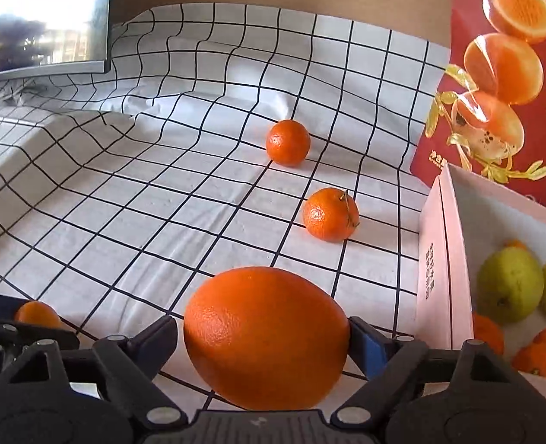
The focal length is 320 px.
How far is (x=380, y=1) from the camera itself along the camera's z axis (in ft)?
1.016

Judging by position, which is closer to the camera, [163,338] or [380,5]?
[163,338]

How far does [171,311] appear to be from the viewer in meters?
0.193

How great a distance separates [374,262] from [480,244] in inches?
5.04

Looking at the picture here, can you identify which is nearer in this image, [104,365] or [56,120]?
[104,365]

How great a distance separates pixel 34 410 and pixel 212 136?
1.161ft

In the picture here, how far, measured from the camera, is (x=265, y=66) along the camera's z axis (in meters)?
0.358

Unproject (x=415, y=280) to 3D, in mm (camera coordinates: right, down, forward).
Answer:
(114, 44, 236)

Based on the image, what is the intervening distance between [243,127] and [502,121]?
0.928ft

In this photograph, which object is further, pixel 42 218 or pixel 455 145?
pixel 455 145

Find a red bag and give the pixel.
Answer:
(515,62)

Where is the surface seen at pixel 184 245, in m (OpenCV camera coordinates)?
(-0.067, 0.018, 0.239)

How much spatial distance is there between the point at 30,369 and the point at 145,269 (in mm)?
161

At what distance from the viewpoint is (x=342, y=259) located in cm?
24.5

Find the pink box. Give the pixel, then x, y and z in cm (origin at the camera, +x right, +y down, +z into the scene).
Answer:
(435, 265), at (11.2, 2.8, 20.0)

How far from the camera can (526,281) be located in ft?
0.566

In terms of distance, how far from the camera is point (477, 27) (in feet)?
0.755

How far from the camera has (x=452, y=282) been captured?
16.2 centimetres

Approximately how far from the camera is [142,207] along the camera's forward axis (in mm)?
271
